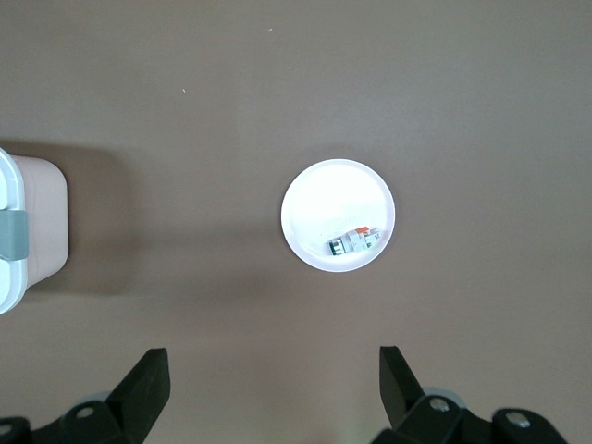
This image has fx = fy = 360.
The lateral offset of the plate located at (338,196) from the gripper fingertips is 8.1 cm right.
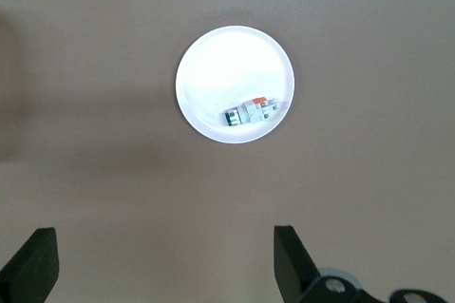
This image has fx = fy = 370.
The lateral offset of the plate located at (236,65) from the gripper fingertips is 8.8 cm right.
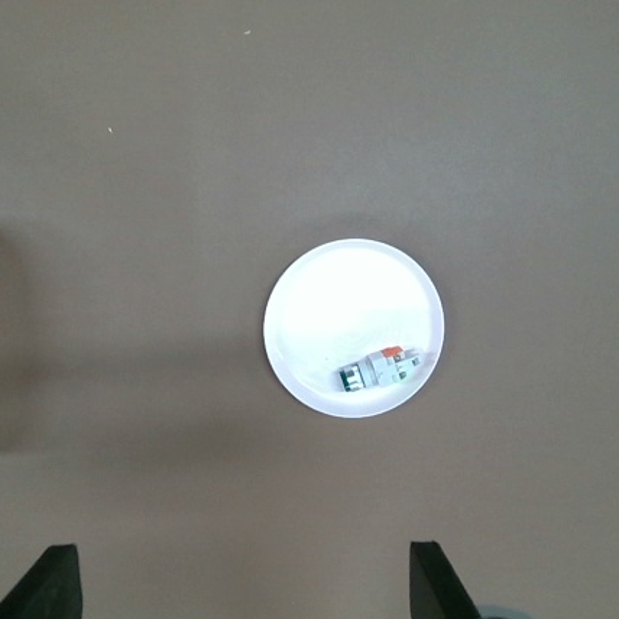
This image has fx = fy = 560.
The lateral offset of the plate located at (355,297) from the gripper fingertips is 9.1 cm right.
